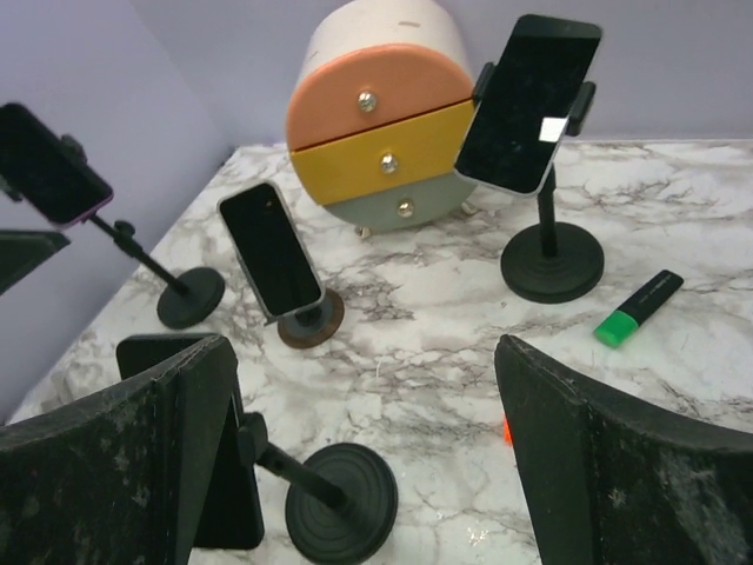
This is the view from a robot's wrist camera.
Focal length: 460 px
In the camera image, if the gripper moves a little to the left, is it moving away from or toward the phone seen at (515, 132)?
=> Away from
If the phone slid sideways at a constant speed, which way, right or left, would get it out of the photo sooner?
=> Right
